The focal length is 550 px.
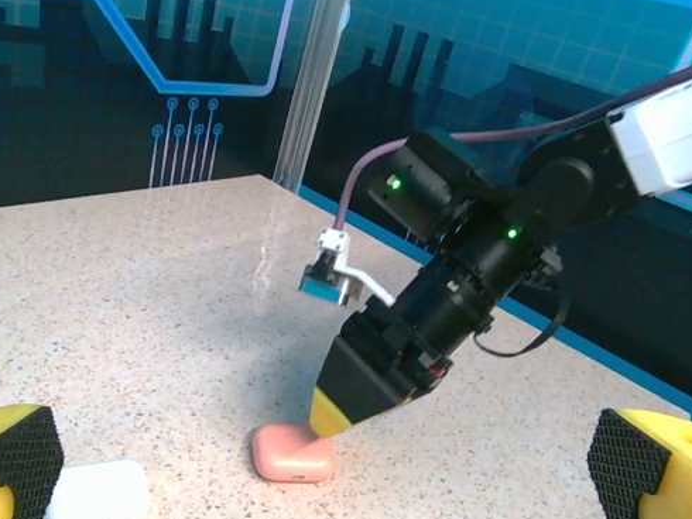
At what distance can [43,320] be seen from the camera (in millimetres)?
466

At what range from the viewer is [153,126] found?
73.1 centimetres

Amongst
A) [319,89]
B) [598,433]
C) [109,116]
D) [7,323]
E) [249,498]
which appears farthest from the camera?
[319,89]

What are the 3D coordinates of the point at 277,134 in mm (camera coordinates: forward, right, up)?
(939, -119, 217)

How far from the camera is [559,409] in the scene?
57.5 cm

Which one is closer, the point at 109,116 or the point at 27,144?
the point at 27,144

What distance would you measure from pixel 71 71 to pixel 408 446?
54.3cm

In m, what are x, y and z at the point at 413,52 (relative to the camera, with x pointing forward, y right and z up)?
(0.819, 0.100, 0.312)

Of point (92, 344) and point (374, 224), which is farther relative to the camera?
point (374, 224)

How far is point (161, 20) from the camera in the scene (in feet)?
2.191

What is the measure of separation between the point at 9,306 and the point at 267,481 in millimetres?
279

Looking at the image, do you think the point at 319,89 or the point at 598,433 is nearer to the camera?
the point at 598,433

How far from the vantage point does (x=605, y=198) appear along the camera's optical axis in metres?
0.339

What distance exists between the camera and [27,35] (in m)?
0.553

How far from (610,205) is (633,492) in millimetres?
289

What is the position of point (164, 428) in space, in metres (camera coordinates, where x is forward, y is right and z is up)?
(0.405, -0.135, -0.125)

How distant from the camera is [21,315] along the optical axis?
46.5 cm

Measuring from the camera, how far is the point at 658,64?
0.646 metres

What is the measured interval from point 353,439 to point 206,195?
0.481 m

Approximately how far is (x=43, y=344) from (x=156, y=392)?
0.105 metres

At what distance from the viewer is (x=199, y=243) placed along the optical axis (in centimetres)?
67.0

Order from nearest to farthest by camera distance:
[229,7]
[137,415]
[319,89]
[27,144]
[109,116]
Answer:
1. [137,415]
2. [27,144]
3. [109,116]
4. [229,7]
5. [319,89]

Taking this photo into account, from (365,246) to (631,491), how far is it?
2.373 feet
